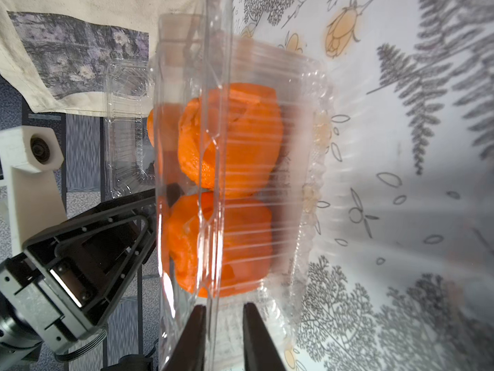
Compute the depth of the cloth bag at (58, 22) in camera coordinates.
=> 31 cm
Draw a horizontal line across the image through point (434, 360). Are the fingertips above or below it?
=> above
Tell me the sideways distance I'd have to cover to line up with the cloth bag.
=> left 22 cm
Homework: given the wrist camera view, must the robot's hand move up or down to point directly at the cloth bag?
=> up
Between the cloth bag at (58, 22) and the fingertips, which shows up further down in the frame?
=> the fingertips
